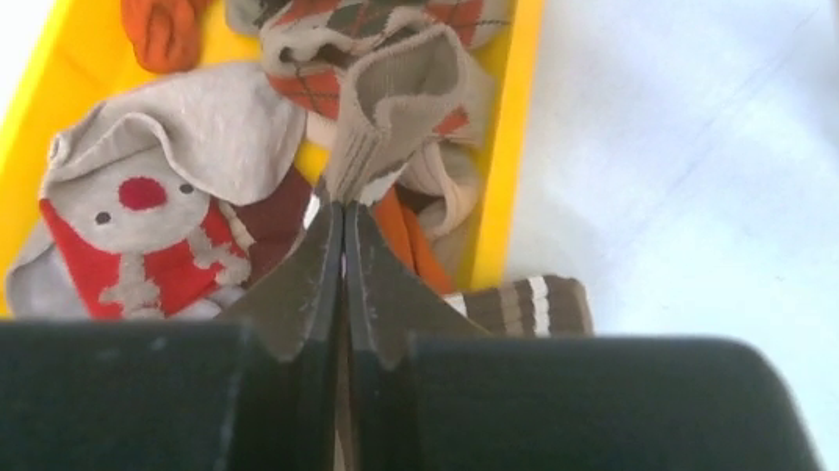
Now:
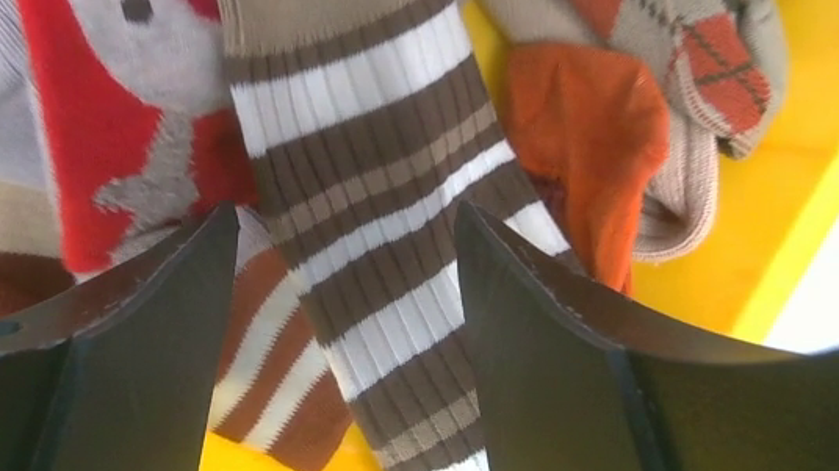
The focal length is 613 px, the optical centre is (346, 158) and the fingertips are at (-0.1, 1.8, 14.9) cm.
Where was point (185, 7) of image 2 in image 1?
[127, 210]
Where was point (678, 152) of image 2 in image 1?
[420, 163]
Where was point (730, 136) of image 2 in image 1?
[444, 138]
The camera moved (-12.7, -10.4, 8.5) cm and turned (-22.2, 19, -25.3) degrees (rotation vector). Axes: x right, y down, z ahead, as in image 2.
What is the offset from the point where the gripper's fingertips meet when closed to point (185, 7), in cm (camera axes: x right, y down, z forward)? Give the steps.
Same point in image 1: (127, 210)
Lens distortion: small
Without the rotation = (127, 210) rotated by (22.2, -19, 25.3) degrees = (-113, -231)
Disparity in x = -113 − 185 = -298 px
Pixels from centre = -113 − 346 = -459 px
Depth = (focal length × move right − pixels from centre × move ahead) ÷ disparity = (613 × (-12.7) − (-459) × 8.5) ÷ (-298) = (-7785.1 − (-3901.5)) ÷ (-298) = -3883.6 ÷ (-298) = 13.0 cm
Right of the camera = (x − centre x) × depth ÷ focal length = (185 − 346) × 13.0 ÷ 613 = -3.4 cm
Down from the camera = (y − centre y) × depth ÷ focal length = (7 − 158) × 13.0 ÷ 613 = -3.2 cm
From the fingertips = (right, down, depth) − fingertips = (-3.4, -3.2, 13.0) − (-0.1, 1.8, 14.9) = (-3.3, -5.0, -1.9) cm
Would closing now pinch that exact spot? no
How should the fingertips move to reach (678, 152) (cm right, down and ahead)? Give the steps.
Same point in image 1: (420, 163)
Lens distortion: small
Without the rotation = (420, 163) rotated by (22.2, -19, 25.3) degrees = (263, -94)
Disparity in x = 263 − 678 = -415 px
Pixels from centre = 263 − 346 = -83 px
Depth = (focal length × move right − pixels from centre × move ahead) ÷ disparity = (613 × (-12.7) − (-83) × 8.5) ÷ (-415) = (-7785.1 − (-705.5)) ÷ (-415) = -7079.6 ÷ (-415) = 17.1 cm
Right of the camera = (x − centre x) × depth ÷ focal length = (678 − 346) × 17.1 ÷ 613 = 9.3 cm
Down from the camera = (y − centre y) × depth ÷ focal length = (152 − 158) × 17.1 ÷ 613 = -0.2 cm
From the fingertips = (right, down, depth) − fingertips = (9.3, -0.2, 17.1) − (-0.1, 1.8, 14.9) = (9.4, -2.0, 2.2) cm
Would closing now pinch that exact spot? no
